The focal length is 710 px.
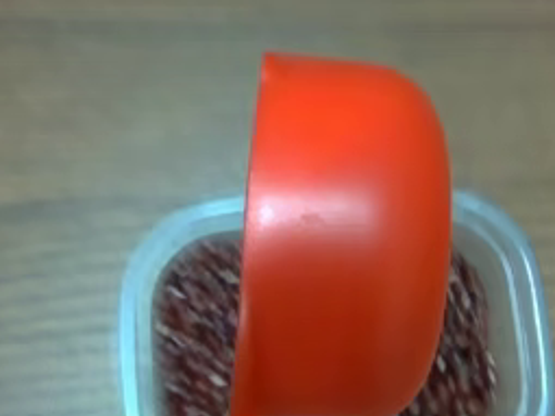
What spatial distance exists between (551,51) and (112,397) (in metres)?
0.28

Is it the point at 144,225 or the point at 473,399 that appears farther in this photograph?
the point at 144,225

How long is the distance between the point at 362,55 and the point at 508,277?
14.5 centimetres

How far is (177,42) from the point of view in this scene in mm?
362

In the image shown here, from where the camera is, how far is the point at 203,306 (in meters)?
0.30

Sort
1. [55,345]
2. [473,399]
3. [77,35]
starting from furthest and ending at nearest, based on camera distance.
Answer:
[77,35] → [55,345] → [473,399]

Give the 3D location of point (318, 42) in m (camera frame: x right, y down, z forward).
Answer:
(0.021, -0.084, 0.365)

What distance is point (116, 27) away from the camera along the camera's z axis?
363mm

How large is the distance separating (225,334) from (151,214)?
0.261 feet

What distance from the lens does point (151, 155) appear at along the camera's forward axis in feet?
1.14

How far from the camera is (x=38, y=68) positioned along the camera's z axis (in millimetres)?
356

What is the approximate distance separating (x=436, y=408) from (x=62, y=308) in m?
0.18

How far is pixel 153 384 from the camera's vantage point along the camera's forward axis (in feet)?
0.85

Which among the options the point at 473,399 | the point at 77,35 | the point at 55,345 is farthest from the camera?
the point at 77,35

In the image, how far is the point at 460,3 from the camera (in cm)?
37.2

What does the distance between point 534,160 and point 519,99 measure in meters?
0.03

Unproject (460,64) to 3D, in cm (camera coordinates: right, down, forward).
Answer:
(9.2, -7.2, 36.4)

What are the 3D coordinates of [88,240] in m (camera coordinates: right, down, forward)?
(-0.091, 0.016, 0.337)

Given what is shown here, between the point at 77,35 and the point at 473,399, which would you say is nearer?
the point at 473,399

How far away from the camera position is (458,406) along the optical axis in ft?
0.93

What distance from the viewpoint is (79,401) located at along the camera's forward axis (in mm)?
320

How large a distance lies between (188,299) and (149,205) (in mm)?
65
